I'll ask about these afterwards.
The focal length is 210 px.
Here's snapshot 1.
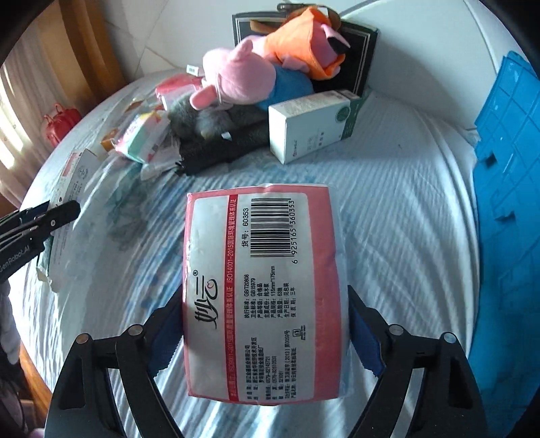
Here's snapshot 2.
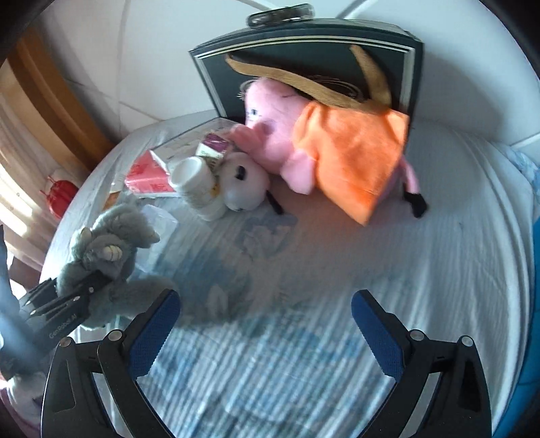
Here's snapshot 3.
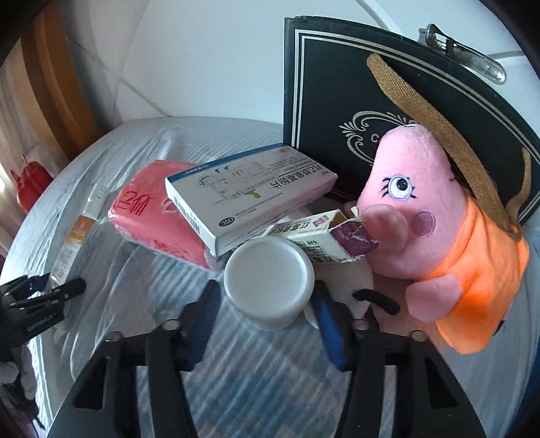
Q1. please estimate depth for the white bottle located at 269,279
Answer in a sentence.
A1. Along the camera's viewing axis, the white bottle located at 269,279 is 0.099 m out.

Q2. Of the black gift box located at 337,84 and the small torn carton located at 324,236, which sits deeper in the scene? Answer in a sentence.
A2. When the black gift box located at 337,84 and the small torn carton located at 324,236 are compared by camera distance, the farther is the black gift box.

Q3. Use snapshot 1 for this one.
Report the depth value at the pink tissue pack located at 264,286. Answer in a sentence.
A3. In camera coordinates, the pink tissue pack located at 264,286 has a depth of 0.091 m.

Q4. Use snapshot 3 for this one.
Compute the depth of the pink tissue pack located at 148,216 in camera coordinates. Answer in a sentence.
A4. The estimated depth of the pink tissue pack located at 148,216 from the camera is 0.153 m.

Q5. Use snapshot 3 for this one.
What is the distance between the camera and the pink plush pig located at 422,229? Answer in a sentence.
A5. The pink plush pig located at 422,229 is at a depth of 0.105 m.

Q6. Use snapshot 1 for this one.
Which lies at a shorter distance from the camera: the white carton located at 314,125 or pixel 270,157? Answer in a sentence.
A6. Comparing the white carton located at 314,125 and pixel 270,157, the smaller distance from the camera belongs to the white carton located at 314,125.

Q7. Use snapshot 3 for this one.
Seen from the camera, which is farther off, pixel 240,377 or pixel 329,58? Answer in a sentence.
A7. Comparing pixel 329,58 and pixel 240,377, the more distant object is pixel 240,377.

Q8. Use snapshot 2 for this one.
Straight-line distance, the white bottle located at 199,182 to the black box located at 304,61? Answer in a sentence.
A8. A string stretched from the white bottle located at 199,182 to the black box located at 304,61 would measure 0.166 m.

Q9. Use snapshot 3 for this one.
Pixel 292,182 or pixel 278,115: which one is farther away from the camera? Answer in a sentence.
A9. Seen from the camera, of pixel 292,182 and pixel 278,115 the further one is pixel 278,115.

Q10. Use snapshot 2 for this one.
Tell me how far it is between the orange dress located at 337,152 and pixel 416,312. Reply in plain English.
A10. Straight-line distance, the orange dress located at 337,152 to pixel 416,312: 0.171 m.

